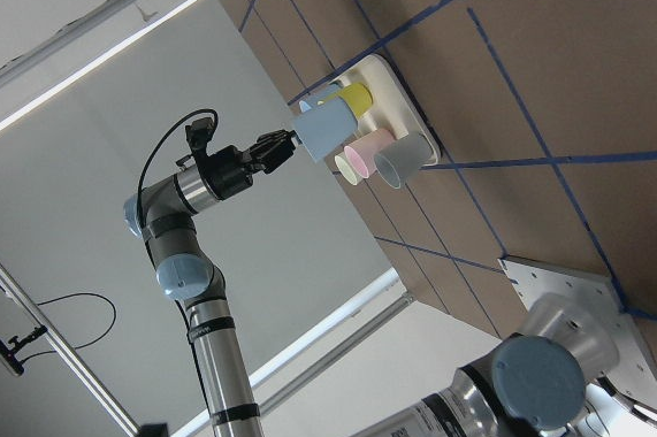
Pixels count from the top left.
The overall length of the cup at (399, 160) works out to 10 centimeters.
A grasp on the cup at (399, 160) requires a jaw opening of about 7 centimeters.
